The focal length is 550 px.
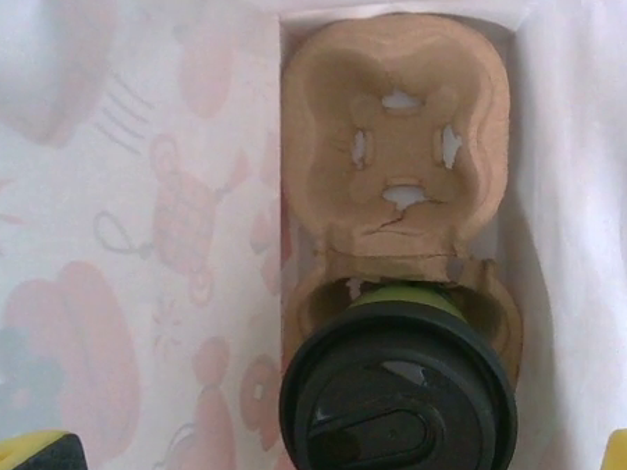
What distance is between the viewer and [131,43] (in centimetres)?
15.6

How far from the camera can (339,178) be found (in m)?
0.292

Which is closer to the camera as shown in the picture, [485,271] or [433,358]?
[433,358]

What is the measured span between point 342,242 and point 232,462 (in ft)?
0.358

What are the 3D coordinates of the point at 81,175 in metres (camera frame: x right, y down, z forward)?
(-0.059, -0.015, 0.140)

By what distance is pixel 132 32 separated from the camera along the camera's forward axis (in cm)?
15.5

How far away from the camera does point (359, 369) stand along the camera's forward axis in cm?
18.8

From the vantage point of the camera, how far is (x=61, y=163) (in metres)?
0.133

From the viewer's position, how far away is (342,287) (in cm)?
27.9

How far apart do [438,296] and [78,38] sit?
17.9cm

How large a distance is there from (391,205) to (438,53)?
8.1cm

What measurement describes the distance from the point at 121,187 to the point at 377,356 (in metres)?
0.100

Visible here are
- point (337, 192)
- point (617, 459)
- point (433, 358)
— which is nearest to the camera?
point (617, 459)

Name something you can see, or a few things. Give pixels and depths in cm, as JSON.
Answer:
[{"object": "cardboard carrier", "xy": [394, 145], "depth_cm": 29.8}, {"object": "takeout coffee", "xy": [399, 412], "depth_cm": 18.8}]

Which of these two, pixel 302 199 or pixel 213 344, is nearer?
pixel 213 344

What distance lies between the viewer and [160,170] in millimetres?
175

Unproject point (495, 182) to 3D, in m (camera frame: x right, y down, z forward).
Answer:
(0.081, -0.023, 0.241)

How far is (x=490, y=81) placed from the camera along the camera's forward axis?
0.780ft
